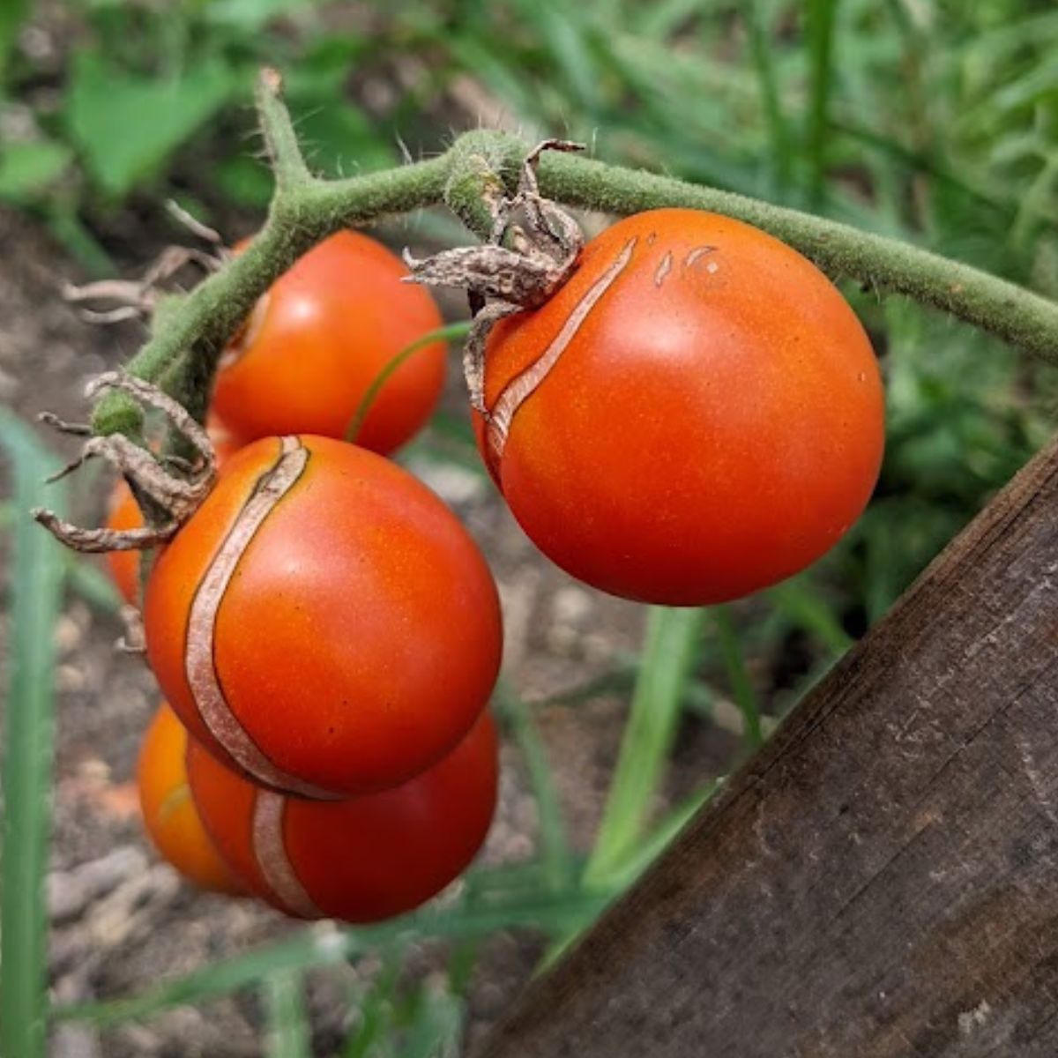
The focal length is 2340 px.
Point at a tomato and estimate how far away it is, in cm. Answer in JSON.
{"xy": [684, 413], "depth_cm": 20.7}
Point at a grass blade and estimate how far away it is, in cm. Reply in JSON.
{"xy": [645, 736], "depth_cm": 35.5}
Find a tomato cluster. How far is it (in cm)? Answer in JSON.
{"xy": [402, 601], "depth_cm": 22.7}
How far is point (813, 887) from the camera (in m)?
0.216
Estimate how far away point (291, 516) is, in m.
0.227
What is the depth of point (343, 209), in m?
0.238
